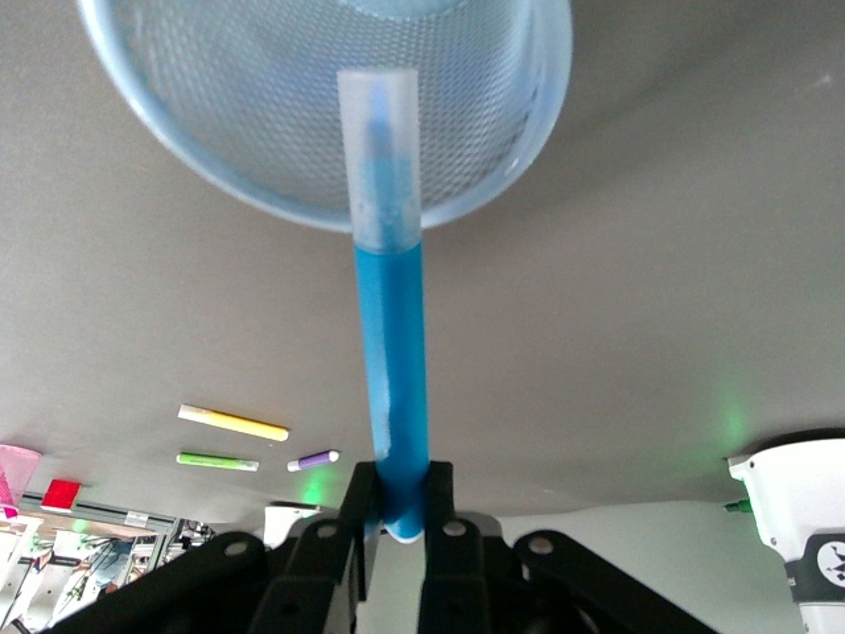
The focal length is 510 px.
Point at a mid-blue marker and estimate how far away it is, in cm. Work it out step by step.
Location: (391, 383)
Edges: (360, 306), (423, 304)
Apparent span = √((423 − 360)² + (306 − 304)²) = 63 px
Actual span ≈ 1.6 cm
Depth = focal length × actual span ÷ apparent span = 510 × 1.6 ÷ 63 = 13.0 cm
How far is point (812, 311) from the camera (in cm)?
32.5
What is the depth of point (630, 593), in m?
0.094
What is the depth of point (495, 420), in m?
0.556
